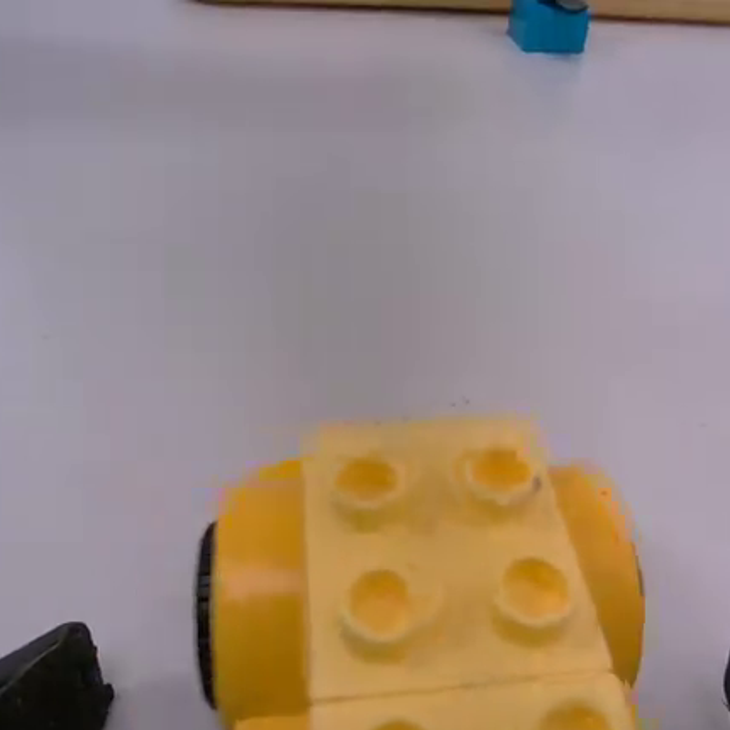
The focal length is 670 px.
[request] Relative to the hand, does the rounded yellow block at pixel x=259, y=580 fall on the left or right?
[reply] Left.
